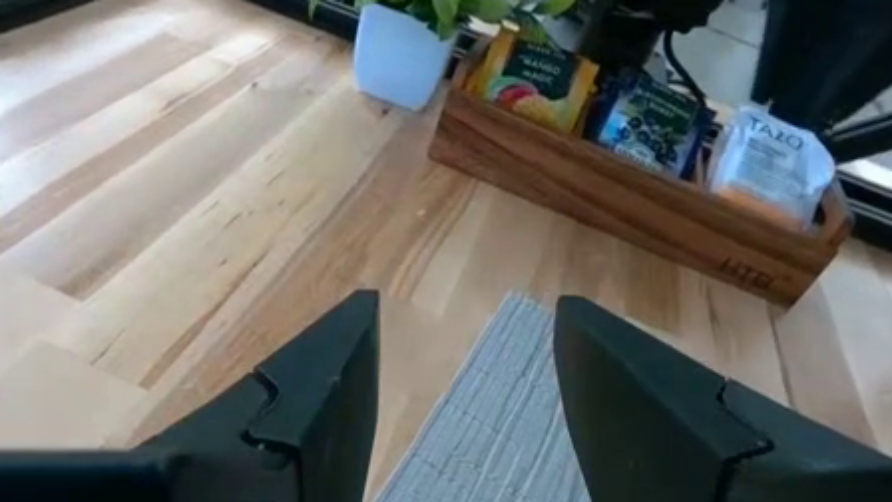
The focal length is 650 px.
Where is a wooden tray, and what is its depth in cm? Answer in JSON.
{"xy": [552, 168], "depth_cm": 39.5}
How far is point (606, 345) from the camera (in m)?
0.085
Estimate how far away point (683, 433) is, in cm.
6.6
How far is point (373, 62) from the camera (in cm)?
43.8
